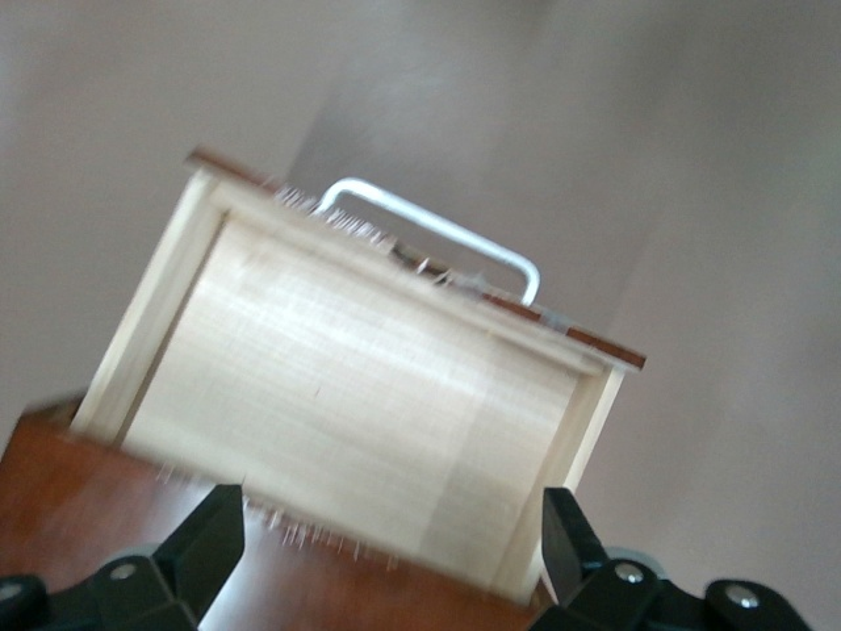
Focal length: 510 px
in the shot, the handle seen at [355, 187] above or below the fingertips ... Above.
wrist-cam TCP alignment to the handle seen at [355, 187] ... Left: 39 mm; up: 139 mm.
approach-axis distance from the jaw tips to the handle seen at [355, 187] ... 211 mm.
